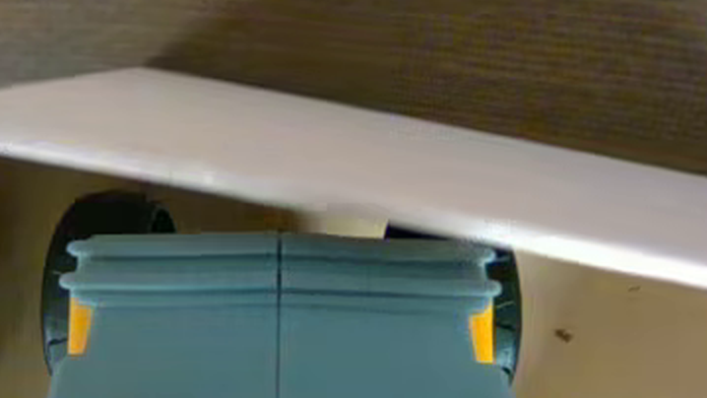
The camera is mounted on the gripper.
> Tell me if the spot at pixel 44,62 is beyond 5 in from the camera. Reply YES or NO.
YES
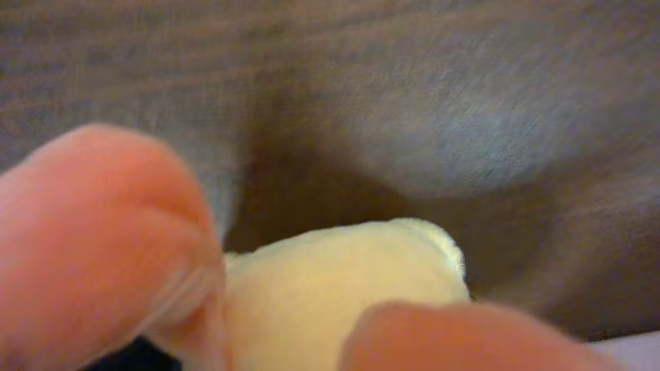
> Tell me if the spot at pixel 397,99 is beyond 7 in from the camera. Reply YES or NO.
NO
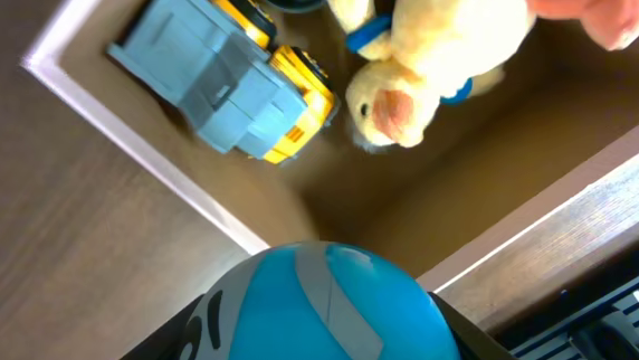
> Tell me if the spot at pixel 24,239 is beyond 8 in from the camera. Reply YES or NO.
YES
